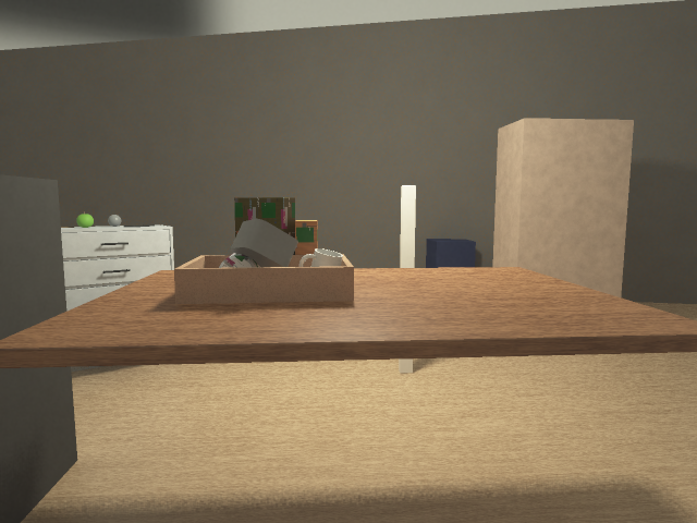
Question: how much deeper in the frame is the spot at pixel (306, 262) than the spot at pixel (333, 292)
Answer: The spot at pixel (306, 262) is 23 cm farther back.

Question: Estimate the distance between the camera and the bin at (265, 243).
Answer: Roughly 106 cm.

Question: What's the range from the camera to the spot at pixel (168, 507)?
Answer: It's about 133 cm away.

